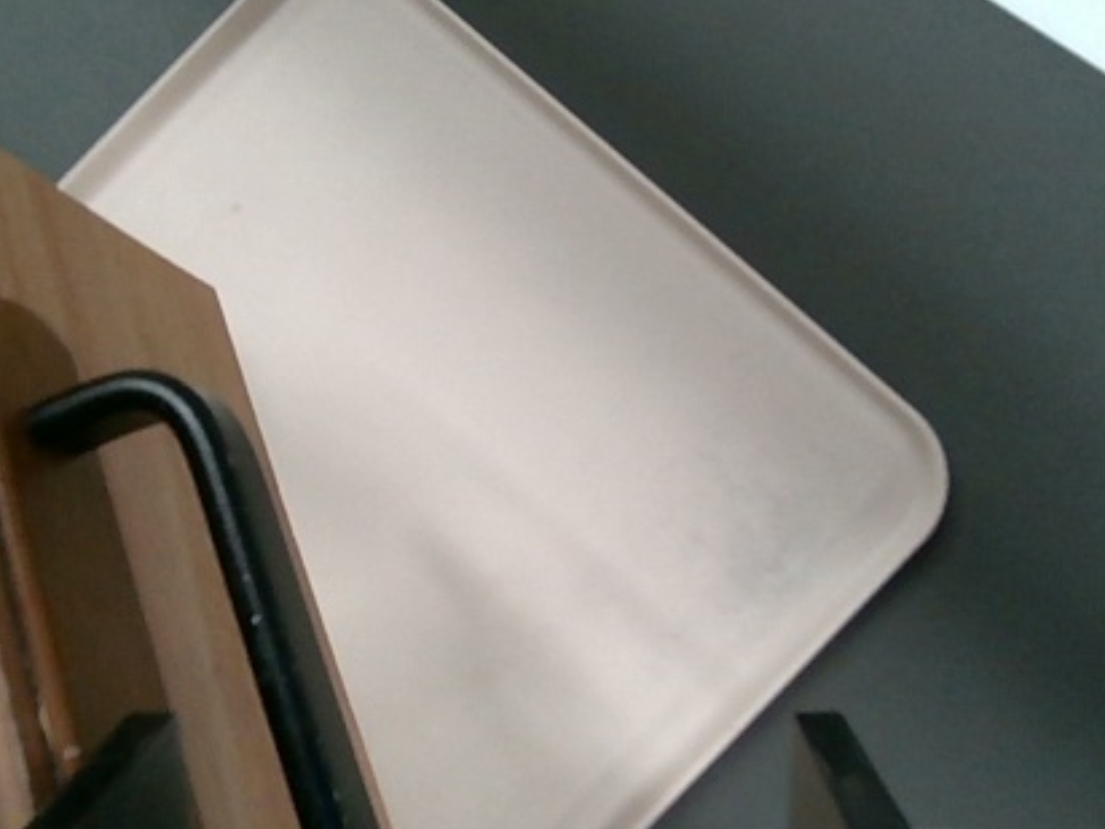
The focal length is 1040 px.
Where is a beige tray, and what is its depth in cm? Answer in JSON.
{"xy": [594, 489], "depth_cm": 42.0}
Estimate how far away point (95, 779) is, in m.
0.120
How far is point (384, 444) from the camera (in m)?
0.439
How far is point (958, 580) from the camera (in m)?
0.389
